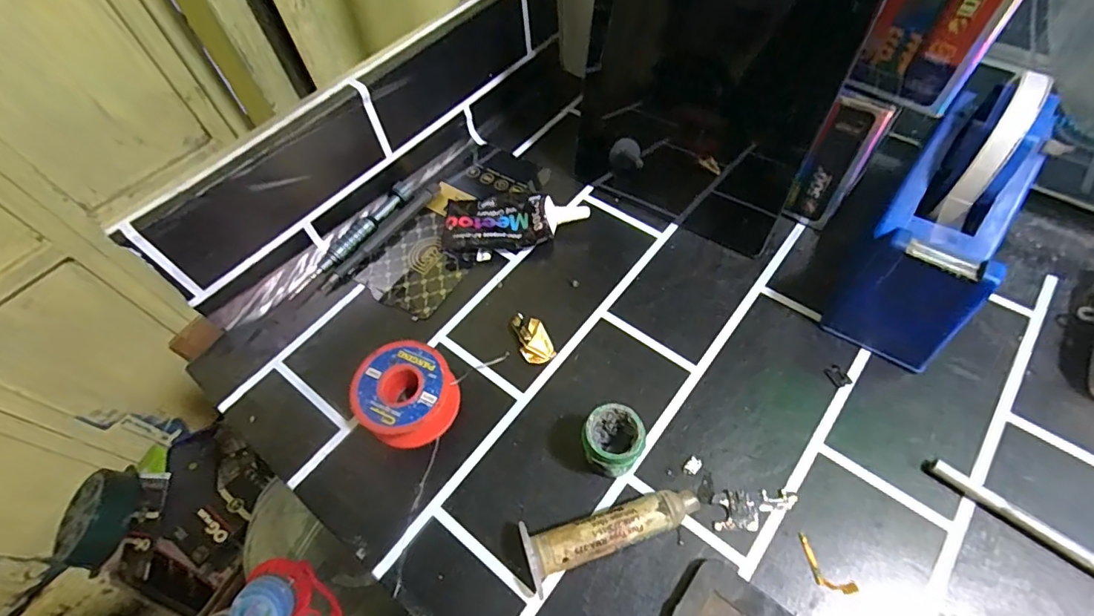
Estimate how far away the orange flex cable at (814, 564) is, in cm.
24.1
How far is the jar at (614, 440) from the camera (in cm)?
26.2
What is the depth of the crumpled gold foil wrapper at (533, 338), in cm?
31.4
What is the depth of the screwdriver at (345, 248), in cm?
35.8
